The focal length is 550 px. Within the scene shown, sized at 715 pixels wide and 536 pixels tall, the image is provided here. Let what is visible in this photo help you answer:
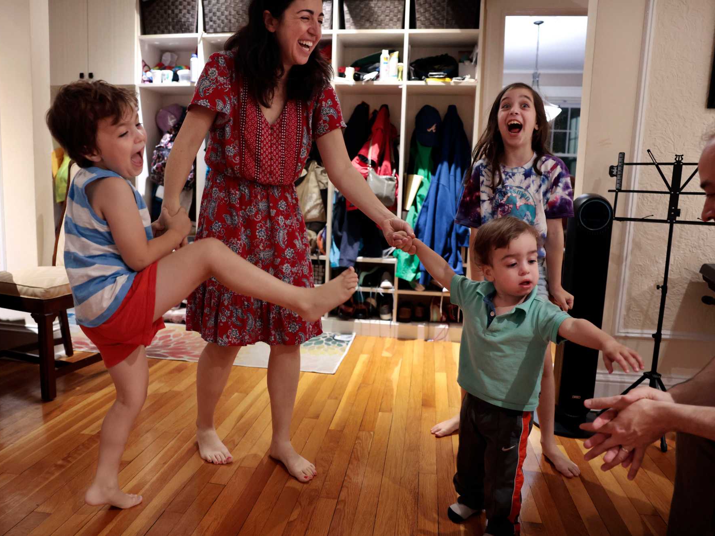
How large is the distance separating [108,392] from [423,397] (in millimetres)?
1471

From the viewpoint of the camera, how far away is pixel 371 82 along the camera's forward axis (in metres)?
3.62

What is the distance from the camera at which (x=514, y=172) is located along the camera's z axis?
75.6 inches

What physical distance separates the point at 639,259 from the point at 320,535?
6.23 feet

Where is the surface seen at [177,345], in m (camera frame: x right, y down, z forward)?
(-1.10, 0.47, 3.34)

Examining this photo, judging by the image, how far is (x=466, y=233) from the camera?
356 cm

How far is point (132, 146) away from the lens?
149 cm

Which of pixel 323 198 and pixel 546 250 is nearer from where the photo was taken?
pixel 546 250

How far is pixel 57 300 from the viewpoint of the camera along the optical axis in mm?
2477

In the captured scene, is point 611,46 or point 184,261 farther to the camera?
point 611,46

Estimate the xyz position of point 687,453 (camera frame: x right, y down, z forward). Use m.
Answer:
(0.74, 0.41, 1.24)

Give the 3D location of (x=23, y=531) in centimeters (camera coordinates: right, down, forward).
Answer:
(-92, 73, 150)

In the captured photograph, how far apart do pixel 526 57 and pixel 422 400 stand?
24.0ft

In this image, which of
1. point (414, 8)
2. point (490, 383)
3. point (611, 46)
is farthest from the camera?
point (414, 8)

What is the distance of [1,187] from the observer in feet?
9.66

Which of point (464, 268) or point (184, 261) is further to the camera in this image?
point (464, 268)

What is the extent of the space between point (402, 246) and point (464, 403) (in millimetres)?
506

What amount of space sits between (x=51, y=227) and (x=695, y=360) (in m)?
3.50

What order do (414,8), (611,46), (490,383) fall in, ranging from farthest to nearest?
(414,8)
(611,46)
(490,383)

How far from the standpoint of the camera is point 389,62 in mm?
3631

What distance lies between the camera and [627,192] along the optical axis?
2204 mm

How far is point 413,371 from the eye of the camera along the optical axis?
3.02 metres

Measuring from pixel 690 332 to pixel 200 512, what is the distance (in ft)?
7.38
